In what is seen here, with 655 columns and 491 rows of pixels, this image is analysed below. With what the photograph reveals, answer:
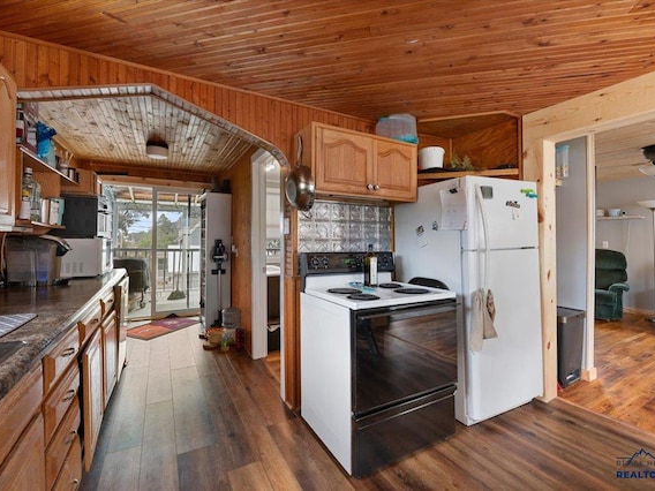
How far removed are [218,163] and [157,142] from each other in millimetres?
1042

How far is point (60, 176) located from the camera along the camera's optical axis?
97.0 inches

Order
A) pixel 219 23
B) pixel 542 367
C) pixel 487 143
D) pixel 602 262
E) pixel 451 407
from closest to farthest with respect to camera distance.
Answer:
pixel 219 23 → pixel 451 407 → pixel 542 367 → pixel 487 143 → pixel 602 262

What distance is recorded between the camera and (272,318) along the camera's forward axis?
384 cm

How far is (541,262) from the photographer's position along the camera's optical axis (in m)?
2.49

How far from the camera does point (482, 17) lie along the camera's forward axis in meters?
1.48

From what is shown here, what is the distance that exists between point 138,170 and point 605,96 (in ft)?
18.2

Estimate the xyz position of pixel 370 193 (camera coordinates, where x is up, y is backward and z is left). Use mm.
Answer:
(373, -2211, -306)

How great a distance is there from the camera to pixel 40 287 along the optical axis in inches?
82.5

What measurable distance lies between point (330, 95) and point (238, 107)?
659mm

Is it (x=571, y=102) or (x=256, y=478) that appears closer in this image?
(x=256, y=478)

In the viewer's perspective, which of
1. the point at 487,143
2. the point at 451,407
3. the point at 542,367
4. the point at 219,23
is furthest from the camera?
the point at 487,143

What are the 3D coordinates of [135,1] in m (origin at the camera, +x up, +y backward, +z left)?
(1.06, -1.35, 0.84)

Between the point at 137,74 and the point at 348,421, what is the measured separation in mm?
2321

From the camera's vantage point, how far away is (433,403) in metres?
1.89

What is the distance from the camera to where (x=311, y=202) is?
2054 millimetres

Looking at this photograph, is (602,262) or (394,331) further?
(602,262)

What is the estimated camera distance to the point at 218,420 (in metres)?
2.18

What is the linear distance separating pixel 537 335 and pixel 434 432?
118cm

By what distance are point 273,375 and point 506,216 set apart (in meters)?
2.37

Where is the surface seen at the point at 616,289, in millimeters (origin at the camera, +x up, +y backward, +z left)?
(-628, -4446, -4095)

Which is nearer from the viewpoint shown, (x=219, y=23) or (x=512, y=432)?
(x=219, y=23)

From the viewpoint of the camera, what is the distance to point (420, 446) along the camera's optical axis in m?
1.85
